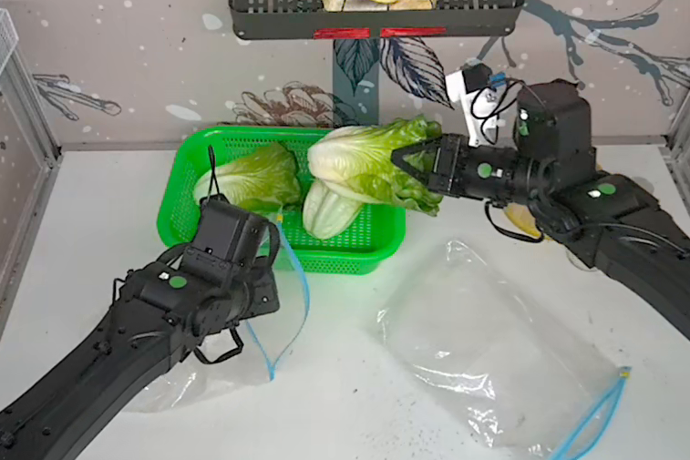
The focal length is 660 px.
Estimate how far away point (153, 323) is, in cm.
55.1
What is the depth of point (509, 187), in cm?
69.2
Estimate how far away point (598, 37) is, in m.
1.148
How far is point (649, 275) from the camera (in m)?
0.549
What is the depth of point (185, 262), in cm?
64.5
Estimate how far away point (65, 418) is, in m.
0.468
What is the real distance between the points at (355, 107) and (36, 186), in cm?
61.9
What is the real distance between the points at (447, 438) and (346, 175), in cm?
38.2
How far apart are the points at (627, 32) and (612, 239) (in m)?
0.697
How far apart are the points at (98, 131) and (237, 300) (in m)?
0.702
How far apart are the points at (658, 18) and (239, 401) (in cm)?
91.7
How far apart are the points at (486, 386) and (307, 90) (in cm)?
60.9
